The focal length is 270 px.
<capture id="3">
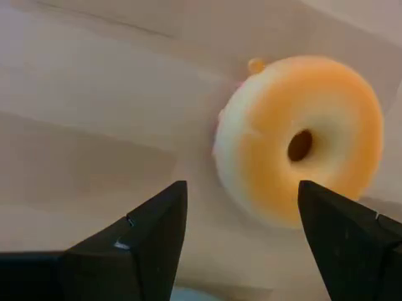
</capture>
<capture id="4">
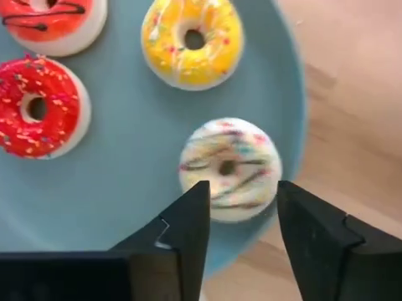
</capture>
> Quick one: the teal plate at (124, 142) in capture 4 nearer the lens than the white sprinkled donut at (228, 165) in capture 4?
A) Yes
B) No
B) No
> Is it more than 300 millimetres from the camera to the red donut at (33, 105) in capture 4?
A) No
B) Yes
A) No
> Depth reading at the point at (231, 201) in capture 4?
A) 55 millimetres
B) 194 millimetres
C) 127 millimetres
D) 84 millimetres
C) 127 millimetres
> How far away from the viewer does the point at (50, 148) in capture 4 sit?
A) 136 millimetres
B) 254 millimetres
A) 136 millimetres
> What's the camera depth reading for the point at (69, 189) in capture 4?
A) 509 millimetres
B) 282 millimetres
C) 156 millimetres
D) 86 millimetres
C) 156 millimetres
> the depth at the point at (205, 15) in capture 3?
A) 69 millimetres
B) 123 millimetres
B) 123 millimetres
